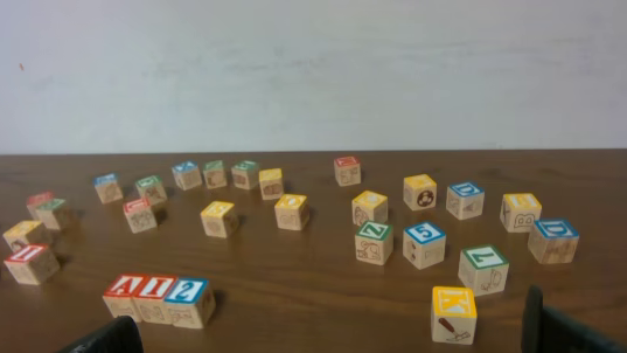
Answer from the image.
(1) If the image is covered over from the bottom upward, is the cube at (425, 237) hidden before the yellow block at (453, 303)?
Solution: no
(2) After rotating the image 180 degrees, would the cube at (425, 237) be shown higher than the yellow block at (453, 303)?
Solution: no
(3) A card covers exactly one half of the image, right or left. Which half must it be if the yellow block at (453, 303) is showing?
Solution: left
